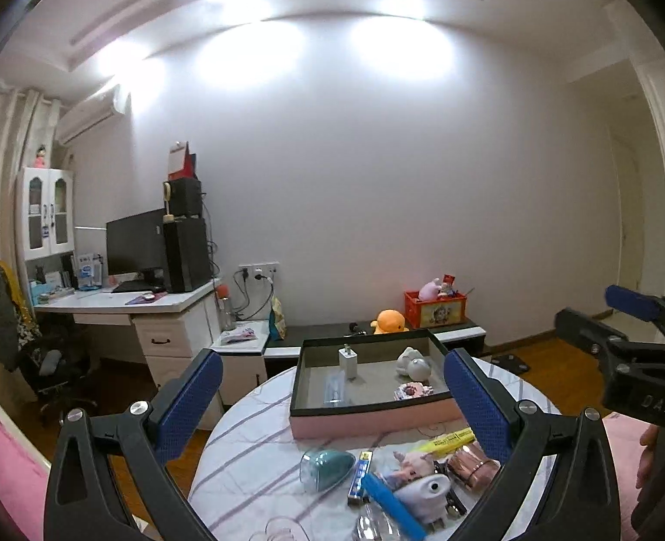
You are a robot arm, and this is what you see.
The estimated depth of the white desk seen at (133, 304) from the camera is 3.2 feet.
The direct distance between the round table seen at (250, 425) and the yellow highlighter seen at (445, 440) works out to 0.9 feet.
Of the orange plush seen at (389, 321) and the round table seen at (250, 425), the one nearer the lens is the round table.
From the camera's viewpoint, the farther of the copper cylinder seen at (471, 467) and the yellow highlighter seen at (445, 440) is the yellow highlighter.
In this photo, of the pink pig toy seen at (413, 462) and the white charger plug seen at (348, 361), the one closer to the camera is the pink pig toy.
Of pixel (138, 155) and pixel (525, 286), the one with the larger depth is pixel (525, 286).
